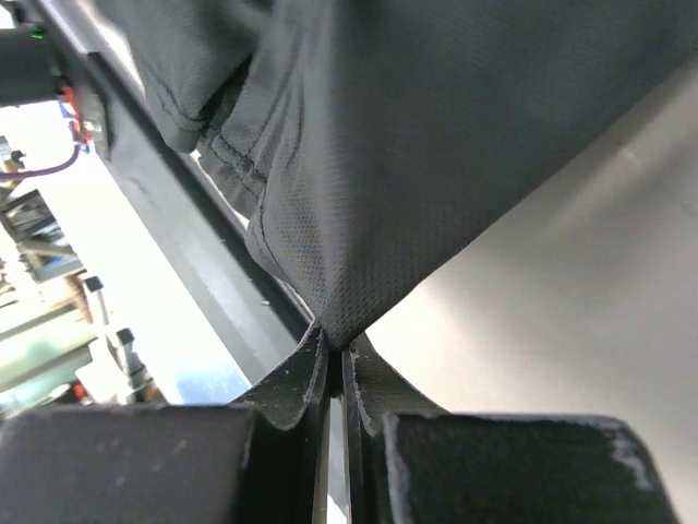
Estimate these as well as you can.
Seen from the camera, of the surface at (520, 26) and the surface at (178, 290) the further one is the surface at (178, 290).
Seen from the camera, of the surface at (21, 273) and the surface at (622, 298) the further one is the surface at (21, 273).
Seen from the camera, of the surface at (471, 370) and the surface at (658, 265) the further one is the surface at (471, 370).
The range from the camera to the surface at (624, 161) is 10.6 centimeters.
